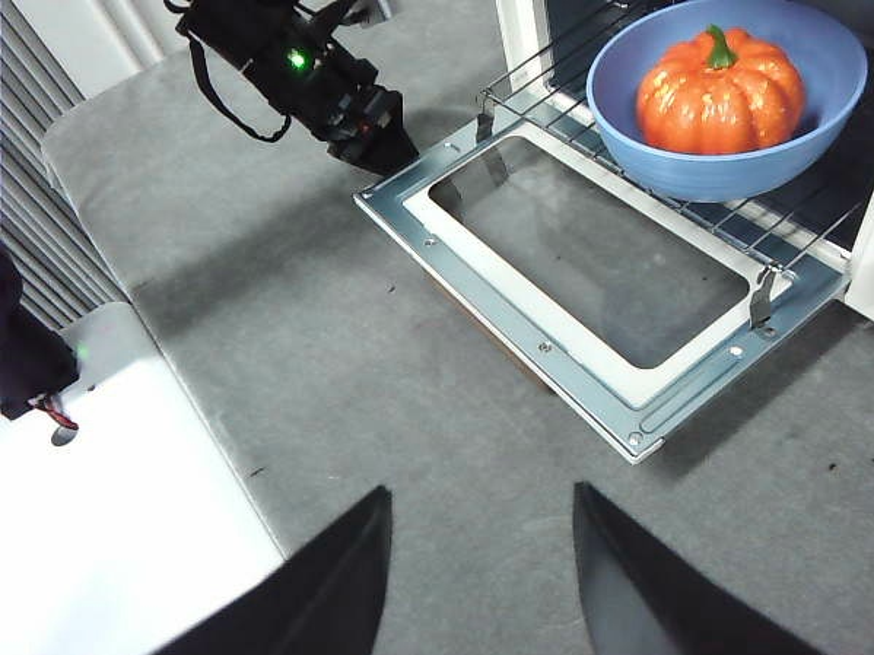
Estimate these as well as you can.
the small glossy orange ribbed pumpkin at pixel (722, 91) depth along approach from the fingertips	24.0 cm
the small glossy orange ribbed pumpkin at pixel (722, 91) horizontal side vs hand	right
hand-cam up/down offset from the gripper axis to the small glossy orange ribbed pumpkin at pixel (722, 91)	7.2 cm up
